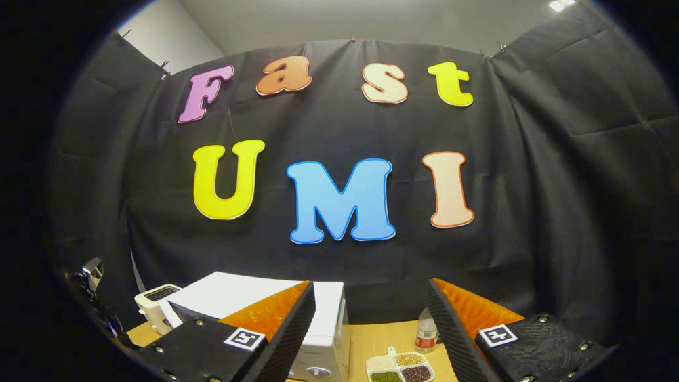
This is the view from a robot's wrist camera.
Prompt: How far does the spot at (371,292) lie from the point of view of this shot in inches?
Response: 26.2

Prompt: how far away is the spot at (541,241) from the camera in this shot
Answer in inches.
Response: 19.8

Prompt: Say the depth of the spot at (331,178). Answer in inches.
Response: 28.4

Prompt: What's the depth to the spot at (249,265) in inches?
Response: 27.1

